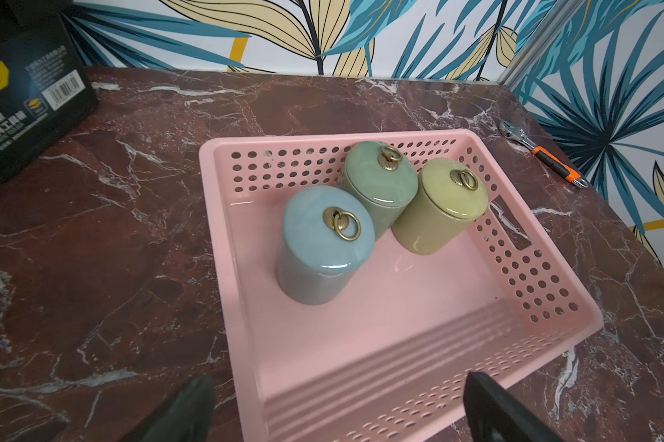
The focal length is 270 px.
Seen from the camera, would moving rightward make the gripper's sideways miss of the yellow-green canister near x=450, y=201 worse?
No.
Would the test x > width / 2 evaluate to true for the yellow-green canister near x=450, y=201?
Yes.
